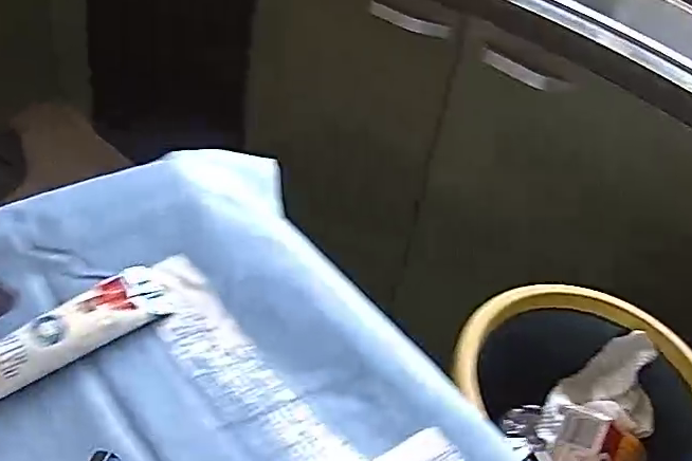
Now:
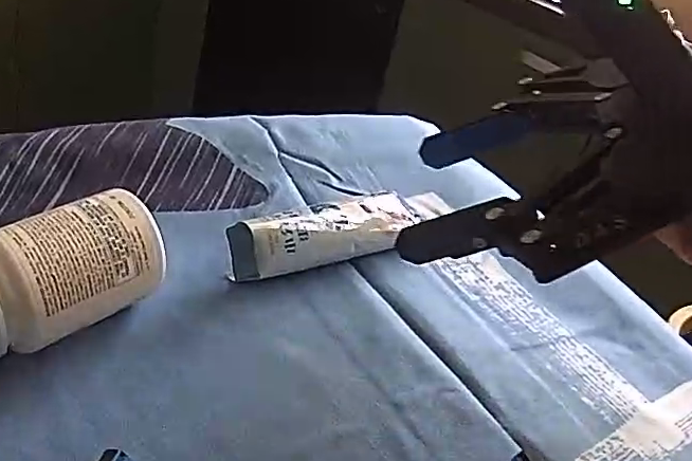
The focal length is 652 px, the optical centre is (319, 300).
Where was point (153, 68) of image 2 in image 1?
[50, 44]
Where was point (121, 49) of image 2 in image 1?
[15, 32]
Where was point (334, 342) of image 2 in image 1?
[54, 449]
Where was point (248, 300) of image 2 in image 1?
out of view
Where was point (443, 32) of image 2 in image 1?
out of view
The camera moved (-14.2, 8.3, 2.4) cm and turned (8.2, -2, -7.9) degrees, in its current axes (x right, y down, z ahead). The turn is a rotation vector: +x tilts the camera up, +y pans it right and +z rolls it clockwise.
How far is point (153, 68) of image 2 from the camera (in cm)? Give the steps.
In image 1: (50, 44)
Lens distortion: too large to triangulate
Depth ≈ 171.5 cm
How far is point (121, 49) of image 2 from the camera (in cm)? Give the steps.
In image 1: (15, 32)
Lens distortion: too large to triangulate
Depth ≈ 165.0 cm
